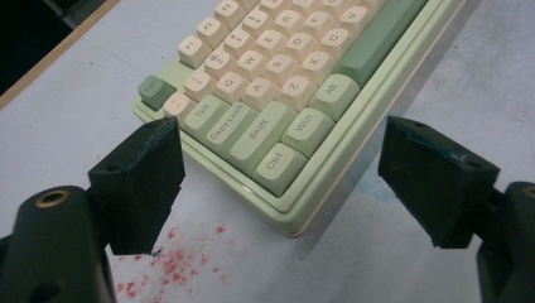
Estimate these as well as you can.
The span of the Ctrl key at pixel (282,166) from edge to edge is 2.2 cm.
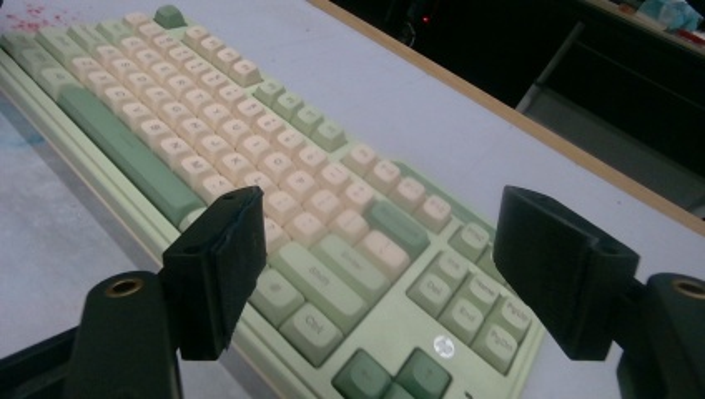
The span of the long green spacebar from edge to edge is 1.6 cm.
